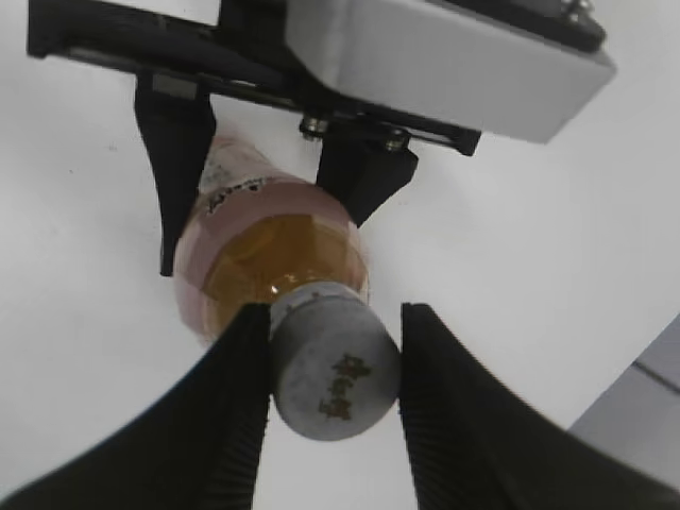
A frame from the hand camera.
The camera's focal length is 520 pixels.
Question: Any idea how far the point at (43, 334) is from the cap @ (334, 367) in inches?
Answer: I get 9.6 inches.

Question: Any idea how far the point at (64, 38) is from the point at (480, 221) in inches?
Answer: I get 11.6 inches.

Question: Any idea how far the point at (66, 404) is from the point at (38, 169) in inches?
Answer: I get 5.3 inches.

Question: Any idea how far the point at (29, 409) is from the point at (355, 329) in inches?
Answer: I get 10.6 inches.

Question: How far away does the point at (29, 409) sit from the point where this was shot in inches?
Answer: I'd estimate 11.6 inches.

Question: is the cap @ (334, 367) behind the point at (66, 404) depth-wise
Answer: No

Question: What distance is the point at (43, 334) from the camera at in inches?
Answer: 11.3 inches or so.

